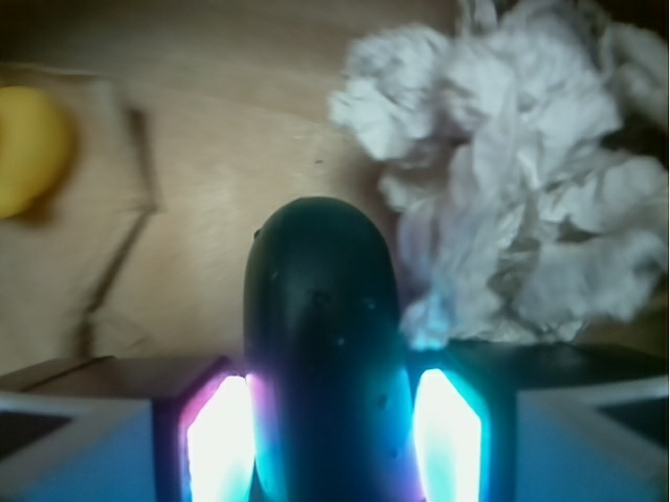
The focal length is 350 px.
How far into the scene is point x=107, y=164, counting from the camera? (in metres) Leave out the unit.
0.079
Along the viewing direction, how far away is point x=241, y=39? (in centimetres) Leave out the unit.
7.9
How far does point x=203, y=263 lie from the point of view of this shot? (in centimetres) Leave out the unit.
7.9
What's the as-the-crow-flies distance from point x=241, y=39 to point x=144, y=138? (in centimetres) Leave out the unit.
3.3
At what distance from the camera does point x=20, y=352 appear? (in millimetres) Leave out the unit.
78
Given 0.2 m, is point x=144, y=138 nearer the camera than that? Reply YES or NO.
YES.
